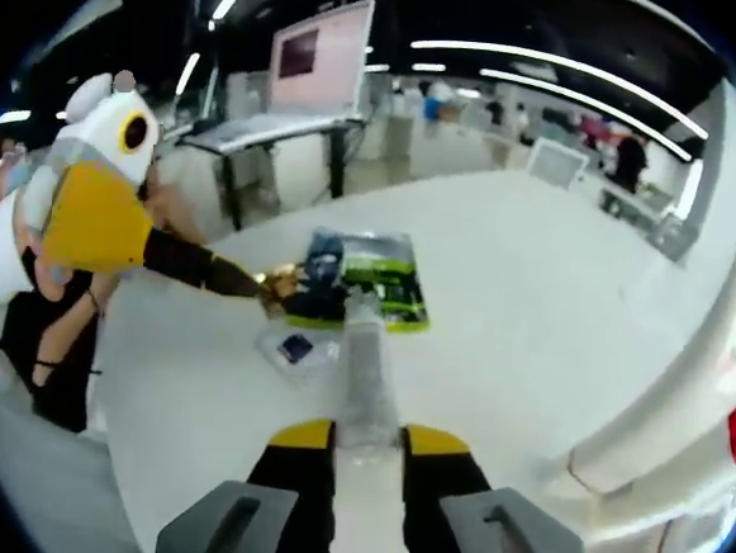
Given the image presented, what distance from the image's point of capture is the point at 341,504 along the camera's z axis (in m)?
0.11

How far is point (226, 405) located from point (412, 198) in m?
0.42

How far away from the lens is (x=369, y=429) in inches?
3.90

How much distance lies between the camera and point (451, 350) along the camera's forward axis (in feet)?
0.65

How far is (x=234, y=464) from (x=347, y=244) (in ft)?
0.81

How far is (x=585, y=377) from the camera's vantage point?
17.1 cm

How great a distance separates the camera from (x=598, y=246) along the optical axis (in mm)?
396

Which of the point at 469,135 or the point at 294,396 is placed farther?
the point at 469,135

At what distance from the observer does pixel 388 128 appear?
9.074 ft

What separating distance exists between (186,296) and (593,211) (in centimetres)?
100.2

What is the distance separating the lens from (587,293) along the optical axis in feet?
0.88

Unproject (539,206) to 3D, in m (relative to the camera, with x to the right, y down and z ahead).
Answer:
(0.394, -0.172, 0.520)

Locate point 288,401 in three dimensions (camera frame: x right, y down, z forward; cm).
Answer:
(-5.4, 8.2, 16.0)

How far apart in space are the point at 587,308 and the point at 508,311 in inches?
5.04

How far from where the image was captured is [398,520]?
100 mm

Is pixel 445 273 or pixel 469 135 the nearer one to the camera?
pixel 445 273

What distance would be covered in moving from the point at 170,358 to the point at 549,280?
1.365 ft

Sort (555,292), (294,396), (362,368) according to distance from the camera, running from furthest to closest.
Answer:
(555,292) → (294,396) → (362,368)

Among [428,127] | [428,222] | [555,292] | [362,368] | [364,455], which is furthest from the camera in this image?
[428,127]

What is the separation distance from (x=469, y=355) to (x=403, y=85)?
4.19m

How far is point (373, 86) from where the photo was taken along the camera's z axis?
3.02 metres

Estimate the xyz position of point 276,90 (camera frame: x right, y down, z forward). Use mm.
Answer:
(-225, -465, 523)

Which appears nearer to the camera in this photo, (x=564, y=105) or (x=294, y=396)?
(x=294, y=396)
